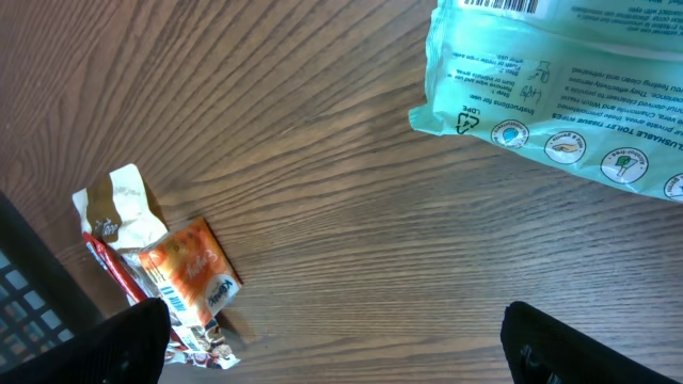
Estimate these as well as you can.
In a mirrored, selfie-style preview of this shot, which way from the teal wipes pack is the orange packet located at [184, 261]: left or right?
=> Right
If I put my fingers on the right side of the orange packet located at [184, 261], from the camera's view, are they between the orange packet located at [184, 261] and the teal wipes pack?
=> Yes
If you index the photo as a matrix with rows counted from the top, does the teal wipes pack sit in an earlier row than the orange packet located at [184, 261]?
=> Yes
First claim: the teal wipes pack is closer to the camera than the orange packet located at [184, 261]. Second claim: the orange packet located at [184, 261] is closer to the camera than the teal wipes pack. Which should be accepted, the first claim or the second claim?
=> The first claim
